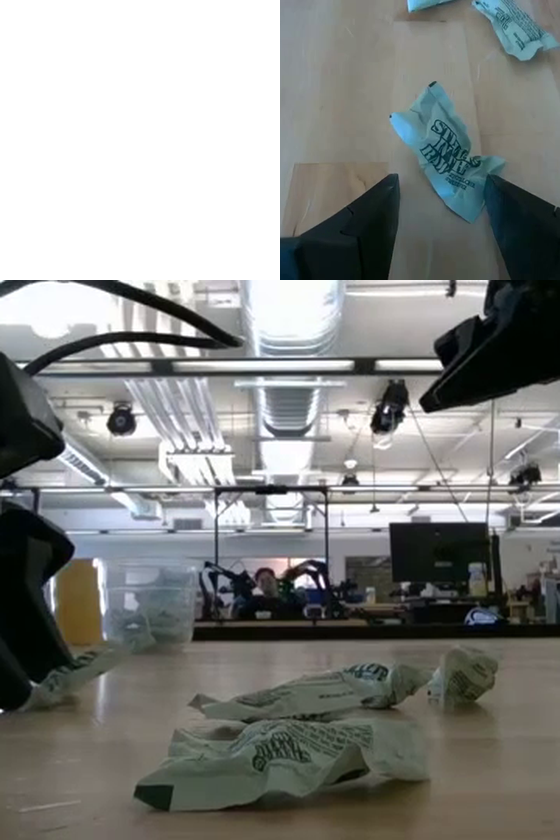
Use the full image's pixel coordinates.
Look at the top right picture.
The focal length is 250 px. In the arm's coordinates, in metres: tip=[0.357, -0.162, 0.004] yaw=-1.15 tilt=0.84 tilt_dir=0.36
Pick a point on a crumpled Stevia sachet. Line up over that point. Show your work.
Crumpled Stevia sachet: pixel (446, 153)
Where the gripper would land: (443, 186)
Offset right in the picture ≈ 0.000 m
Offset up in the picture ≈ 0.011 m
Picture right, in the arm's axes = (cos(yaw), sin(yaw)) = (cos(-1.15), sin(-1.15)) = (0.408, -0.913)
Picture up, in the arm's axes = (-sin(yaw), cos(yaw)) = (0.913, 0.408)
Move = offset right × picture right + offset up × picture up = 0.000 × (0.408, -0.913) + 0.011 × (0.913, 0.408) = (0.010, 0.004) m
Target = tip + move = (0.357, -0.162) + (0.010, 0.004) = (0.367, -0.158) m
Length of the move = √(0.010² + 0.004²) = 0.011 m
Lined up before moving (within 0.02 m)? 0.011 < 0.02, so yes
